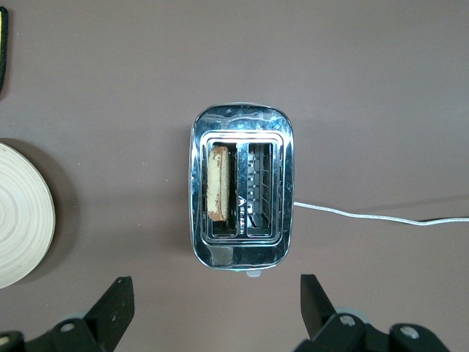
Would a negative result for the width of the toast minus the width of the toaster indicate a calculation mistake? no
If someone claimed the toaster is smaller than the toast, would they be in error? yes
